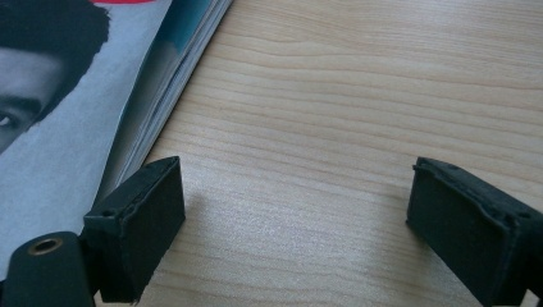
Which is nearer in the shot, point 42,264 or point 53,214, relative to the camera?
point 42,264

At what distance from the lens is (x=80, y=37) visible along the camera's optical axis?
0.13 m

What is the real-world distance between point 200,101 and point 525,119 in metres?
0.14

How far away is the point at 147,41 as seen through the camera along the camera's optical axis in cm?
13.3

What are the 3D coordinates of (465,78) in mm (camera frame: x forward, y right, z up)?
(131, 92, 35)

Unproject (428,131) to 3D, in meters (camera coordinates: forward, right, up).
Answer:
(0.117, 0.066, 0.009)

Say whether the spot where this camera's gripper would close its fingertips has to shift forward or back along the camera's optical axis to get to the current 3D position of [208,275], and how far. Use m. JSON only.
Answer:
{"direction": "back", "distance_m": 0.022}

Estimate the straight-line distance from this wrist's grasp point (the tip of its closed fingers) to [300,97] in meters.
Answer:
0.04

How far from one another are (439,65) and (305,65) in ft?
0.22

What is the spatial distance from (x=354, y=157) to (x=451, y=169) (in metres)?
0.04

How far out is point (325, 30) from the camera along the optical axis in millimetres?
148

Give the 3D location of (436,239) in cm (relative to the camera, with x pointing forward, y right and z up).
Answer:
(7.5, 4.5, -2.4)

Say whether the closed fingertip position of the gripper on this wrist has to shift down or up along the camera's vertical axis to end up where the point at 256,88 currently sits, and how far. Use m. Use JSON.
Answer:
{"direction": "up", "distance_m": 0.036}

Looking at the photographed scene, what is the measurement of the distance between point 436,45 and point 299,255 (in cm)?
12.7

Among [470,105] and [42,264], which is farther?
[470,105]

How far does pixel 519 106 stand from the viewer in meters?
0.12

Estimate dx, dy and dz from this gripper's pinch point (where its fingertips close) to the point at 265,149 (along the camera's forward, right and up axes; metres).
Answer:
(0.001, -0.011, 0.008)

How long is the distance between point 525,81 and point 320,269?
0.13m

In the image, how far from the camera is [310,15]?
15.3 centimetres

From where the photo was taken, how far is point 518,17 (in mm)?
152

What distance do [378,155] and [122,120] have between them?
0.11 metres

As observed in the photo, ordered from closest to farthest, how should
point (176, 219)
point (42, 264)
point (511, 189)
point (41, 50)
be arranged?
point (42, 264) → point (176, 219) → point (511, 189) → point (41, 50)

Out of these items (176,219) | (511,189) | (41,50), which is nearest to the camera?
(176,219)

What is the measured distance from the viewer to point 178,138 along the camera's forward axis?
11.6cm

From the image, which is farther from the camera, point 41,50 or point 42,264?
point 41,50

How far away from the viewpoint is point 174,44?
133 mm

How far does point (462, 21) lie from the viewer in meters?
0.15
